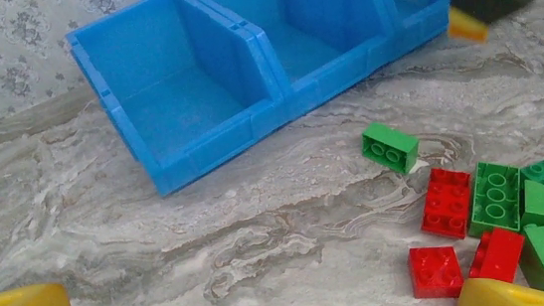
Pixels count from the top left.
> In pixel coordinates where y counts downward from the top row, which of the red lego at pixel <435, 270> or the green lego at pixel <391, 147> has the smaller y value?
the green lego
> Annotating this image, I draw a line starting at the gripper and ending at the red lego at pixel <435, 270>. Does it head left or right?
right
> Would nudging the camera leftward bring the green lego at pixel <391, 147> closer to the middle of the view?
no
